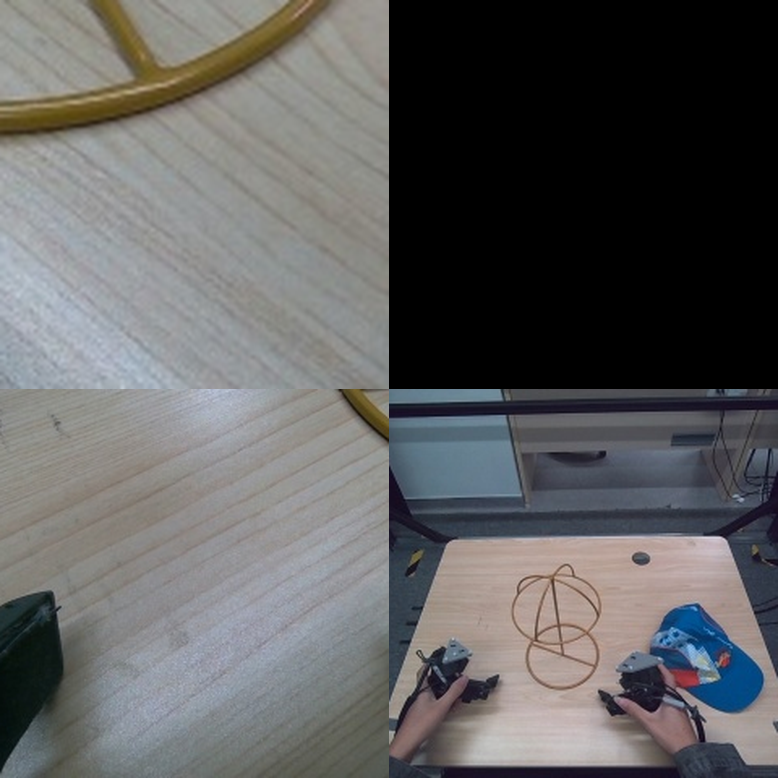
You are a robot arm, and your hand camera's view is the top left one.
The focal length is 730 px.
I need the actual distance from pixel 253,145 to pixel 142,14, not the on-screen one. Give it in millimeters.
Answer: Just about 36 millimeters.
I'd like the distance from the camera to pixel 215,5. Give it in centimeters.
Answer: The depth is 14.5 centimeters.
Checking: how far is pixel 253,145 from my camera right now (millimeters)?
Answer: Roughly 126 millimeters.
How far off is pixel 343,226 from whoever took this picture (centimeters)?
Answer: Depth: 11.8 centimeters.
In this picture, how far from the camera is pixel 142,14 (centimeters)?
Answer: Somewhere near 14.2 centimeters.
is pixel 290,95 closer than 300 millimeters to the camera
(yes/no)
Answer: yes
